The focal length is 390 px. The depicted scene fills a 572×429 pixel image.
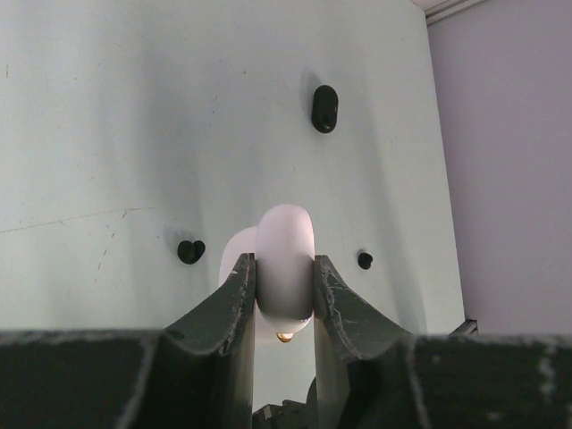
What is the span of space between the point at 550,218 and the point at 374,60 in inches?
19.33

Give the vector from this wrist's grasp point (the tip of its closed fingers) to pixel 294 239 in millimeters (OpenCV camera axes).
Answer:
(2, -9, 0)

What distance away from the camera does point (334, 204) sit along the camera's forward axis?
537 millimetres

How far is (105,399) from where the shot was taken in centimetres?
3.3

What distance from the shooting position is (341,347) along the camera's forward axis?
0.227ft

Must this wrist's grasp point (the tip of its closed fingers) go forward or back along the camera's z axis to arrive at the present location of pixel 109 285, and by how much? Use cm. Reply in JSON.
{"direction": "forward", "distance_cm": 15.7}

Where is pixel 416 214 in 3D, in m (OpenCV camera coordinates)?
(0.247, 0.001, 0.724)

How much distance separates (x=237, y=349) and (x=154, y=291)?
27.1 cm

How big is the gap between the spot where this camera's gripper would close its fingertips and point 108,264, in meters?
0.215

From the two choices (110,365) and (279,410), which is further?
(279,410)

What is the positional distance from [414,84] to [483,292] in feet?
1.635

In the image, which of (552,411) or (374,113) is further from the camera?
(374,113)

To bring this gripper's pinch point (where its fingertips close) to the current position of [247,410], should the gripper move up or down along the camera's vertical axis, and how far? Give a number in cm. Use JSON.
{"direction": "down", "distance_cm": 3.4}

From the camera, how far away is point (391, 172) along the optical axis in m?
0.667

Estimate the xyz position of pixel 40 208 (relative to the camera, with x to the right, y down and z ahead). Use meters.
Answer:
(-0.176, -0.004, 0.277)

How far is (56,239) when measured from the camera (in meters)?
0.282

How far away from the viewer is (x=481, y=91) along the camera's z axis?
834 millimetres

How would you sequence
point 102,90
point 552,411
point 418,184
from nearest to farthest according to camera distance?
point 552,411 → point 102,90 → point 418,184

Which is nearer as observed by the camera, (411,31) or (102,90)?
(102,90)

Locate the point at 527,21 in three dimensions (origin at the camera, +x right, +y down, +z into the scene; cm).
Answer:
(49.2, -39.2, 76.4)

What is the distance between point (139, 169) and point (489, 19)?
82.9 centimetres

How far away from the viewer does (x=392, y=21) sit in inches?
28.78

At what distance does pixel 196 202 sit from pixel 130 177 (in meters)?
0.067

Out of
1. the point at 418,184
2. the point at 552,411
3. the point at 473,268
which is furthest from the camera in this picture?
the point at 473,268

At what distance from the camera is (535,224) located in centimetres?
79.0

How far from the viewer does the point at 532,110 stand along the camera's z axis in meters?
0.773

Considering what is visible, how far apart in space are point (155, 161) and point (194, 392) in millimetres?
321
